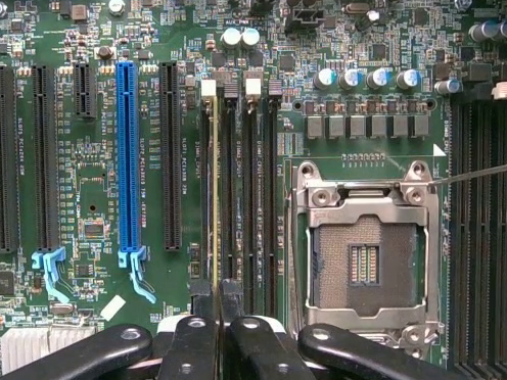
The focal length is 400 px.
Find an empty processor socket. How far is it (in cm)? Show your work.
Pixel: (369, 258)
Endpoints: (364, 216), (365, 316)
Span in pixels = √((365 − 364)² + (316 − 216)²) = 100 px
Real span ≈ 5.1 cm
Distance = focal length × real span / span in pixels = 400 × 5.1 / 100 = 20.4 cm
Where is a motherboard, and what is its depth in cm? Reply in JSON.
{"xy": [83, 171], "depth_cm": 20.1}
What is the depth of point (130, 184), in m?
0.19
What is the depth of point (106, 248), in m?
0.20
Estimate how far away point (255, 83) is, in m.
0.18
